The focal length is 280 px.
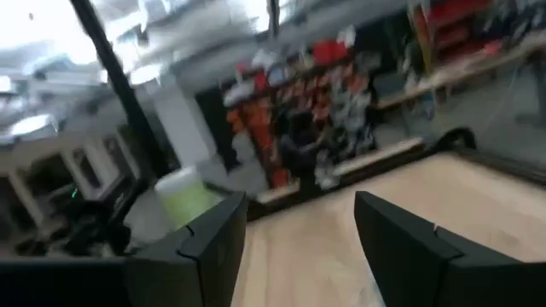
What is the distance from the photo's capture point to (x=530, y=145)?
2.213 metres

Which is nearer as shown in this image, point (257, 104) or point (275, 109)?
point (275, 109)

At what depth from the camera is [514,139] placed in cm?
240.3

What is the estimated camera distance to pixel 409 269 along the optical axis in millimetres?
71

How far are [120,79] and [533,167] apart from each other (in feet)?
3.209

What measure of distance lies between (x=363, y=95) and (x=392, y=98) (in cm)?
23.4

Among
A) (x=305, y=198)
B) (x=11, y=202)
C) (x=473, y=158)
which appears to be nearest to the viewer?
(x=473, y=158)

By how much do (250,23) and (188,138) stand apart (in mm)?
2152

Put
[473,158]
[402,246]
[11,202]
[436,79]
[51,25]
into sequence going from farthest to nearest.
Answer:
[11,202]
[51,25]
[436,79]
[473,158]
[402,246]

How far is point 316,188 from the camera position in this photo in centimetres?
75.4

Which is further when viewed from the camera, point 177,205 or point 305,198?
point 305,198

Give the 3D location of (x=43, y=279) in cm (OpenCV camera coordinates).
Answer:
(-3.0, 1.6, 3.5)

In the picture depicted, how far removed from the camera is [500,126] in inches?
107.41

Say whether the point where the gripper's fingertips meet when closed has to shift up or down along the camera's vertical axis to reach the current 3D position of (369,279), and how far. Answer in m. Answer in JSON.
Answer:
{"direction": "down", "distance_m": 0.167}

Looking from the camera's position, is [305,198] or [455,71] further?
[455,71]

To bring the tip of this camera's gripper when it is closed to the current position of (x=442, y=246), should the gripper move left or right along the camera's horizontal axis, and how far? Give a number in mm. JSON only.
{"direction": "right", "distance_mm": 28}

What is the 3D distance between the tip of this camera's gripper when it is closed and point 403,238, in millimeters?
43

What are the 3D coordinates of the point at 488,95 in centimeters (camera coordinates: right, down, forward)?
(277.6, -78.0, 355.5)

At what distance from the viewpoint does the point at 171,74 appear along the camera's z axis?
4545mm

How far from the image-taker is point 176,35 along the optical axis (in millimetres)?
4322

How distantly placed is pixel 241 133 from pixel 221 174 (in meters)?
2.342

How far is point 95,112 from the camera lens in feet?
15.052

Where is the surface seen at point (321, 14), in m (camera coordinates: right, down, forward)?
(0.708, -2.147, 4.187)

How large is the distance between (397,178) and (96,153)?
514.4 cm

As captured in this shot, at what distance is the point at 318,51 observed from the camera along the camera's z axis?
2.249 meters

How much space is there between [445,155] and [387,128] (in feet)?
9.920

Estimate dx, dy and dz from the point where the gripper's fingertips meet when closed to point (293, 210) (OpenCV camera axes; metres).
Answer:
(0.040, 0.132, 0.648)
